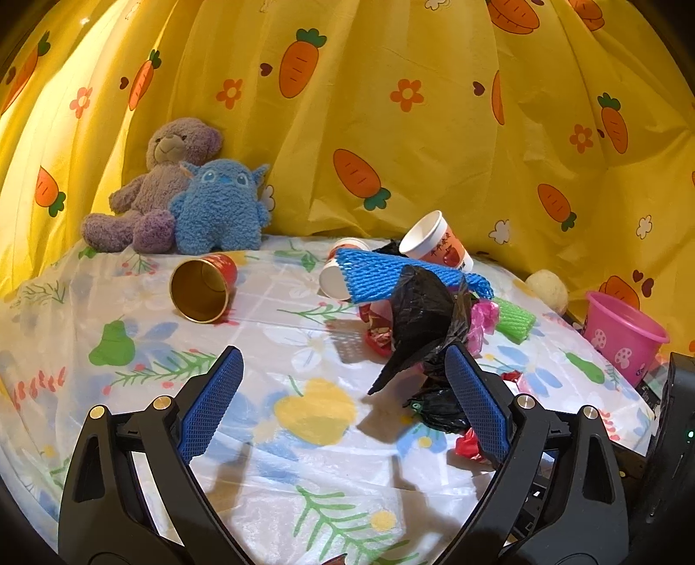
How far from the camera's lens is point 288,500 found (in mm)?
112

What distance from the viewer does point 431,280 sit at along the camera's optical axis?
14.4 cm

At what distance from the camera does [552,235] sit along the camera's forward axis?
1.906 feet

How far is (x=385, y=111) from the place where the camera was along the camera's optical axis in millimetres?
504

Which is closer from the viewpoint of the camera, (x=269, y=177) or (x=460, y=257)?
(x=460, y=257)

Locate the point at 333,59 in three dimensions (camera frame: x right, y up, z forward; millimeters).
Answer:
(-20, 405, 370)

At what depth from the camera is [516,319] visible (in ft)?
1.009

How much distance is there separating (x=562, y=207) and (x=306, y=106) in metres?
0.703

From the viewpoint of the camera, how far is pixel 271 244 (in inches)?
20.04

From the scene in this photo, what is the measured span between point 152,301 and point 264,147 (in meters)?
0.397

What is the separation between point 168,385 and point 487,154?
0.612 metres

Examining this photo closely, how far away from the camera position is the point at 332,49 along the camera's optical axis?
0.361 meters

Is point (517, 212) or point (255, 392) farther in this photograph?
point (517, 212)

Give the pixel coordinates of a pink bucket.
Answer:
(623, 334)

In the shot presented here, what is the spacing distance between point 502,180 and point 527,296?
0.249 meters

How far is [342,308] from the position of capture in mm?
341

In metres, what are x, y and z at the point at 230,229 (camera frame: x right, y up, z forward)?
(-0.202, 0.085, 0.437)

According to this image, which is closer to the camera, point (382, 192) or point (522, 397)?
point (522, 397)

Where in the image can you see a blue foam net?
[371, 277]

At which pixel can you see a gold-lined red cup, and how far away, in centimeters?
(202, 287), 28.5 centimeters

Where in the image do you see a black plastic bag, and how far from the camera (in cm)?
[428,321], 13.6 cm
